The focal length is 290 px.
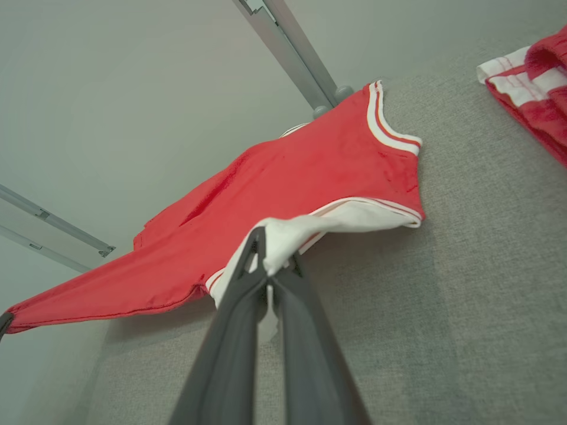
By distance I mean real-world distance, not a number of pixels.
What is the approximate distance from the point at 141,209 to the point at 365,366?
2.917 ft

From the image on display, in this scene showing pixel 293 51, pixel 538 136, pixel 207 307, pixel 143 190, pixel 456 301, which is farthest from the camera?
pixel 143 190

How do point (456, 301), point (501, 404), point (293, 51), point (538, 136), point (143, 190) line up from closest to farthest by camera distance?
point (501, 404), point (456, 301), point (538, 136), point (293, 51), point (143, 190)

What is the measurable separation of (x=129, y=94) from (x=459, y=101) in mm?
635

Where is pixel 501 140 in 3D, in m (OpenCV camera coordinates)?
(0.144, -0.048, 0.200)

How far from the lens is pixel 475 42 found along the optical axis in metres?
0.28

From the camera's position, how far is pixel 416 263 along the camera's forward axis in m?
0.18

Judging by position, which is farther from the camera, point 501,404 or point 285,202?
point 285,202

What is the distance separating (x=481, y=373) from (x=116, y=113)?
2.539ft

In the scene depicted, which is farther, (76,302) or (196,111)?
(196,111)

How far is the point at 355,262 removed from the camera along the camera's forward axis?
0.21m

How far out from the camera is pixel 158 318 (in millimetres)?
317

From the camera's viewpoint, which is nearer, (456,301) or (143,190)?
(456,301)

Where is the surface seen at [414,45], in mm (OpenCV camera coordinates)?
(248, -316, 558)

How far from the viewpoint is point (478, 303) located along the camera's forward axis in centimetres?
15.4

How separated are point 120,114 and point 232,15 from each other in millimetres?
352

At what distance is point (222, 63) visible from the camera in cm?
57.0

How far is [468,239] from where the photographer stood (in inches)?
6.88

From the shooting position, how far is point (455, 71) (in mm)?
274

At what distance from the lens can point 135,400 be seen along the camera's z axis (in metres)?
0.26

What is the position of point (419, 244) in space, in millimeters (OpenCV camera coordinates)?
(86, 20, 190)

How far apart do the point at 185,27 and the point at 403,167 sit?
19.97 inches

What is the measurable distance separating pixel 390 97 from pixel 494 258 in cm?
20.0
